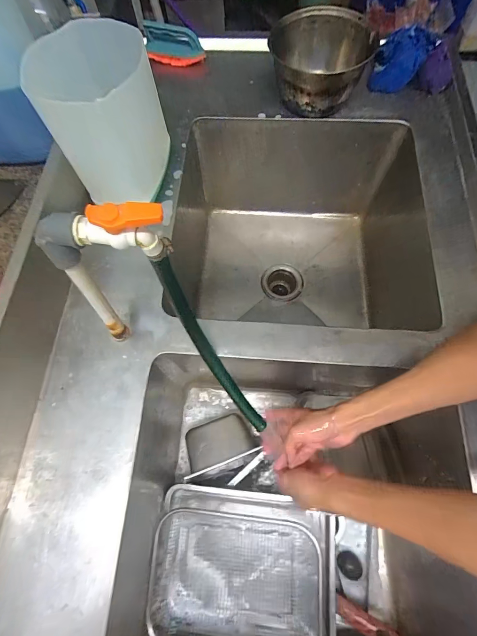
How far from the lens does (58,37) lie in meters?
0.42

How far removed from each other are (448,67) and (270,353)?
72.0 cm

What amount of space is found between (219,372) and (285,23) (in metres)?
0.69

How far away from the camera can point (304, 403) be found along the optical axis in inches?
28.75

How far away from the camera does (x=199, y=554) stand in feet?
1.97

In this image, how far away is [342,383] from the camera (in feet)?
2.36

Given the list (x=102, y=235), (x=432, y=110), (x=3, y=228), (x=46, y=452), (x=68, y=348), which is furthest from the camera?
(x=432, y=110)

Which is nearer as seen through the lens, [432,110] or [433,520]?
[433,520]

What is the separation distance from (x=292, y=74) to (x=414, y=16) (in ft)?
6.39

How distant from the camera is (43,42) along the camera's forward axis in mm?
412

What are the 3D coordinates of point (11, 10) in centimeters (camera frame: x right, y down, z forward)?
(-31.9, -43.3, 43.9)

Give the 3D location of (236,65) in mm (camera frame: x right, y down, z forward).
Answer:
(-4, -589, 727)

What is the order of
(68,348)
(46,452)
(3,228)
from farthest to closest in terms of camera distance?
(3,228)
(68,348)
(46,452)

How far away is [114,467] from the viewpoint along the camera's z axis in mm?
430

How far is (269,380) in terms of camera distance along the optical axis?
2.381 feet

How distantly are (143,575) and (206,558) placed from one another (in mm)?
117

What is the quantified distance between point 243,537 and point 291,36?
1015mm

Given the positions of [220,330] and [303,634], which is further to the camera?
[303,634]

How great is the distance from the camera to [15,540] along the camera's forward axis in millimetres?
415

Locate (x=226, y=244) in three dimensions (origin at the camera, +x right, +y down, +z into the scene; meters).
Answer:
(-0.034, -0.213, 0.911)

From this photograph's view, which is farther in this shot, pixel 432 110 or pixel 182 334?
pixel 432 110

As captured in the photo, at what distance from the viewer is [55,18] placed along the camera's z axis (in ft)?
1.78

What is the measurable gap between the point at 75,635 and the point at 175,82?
1002 millimetres
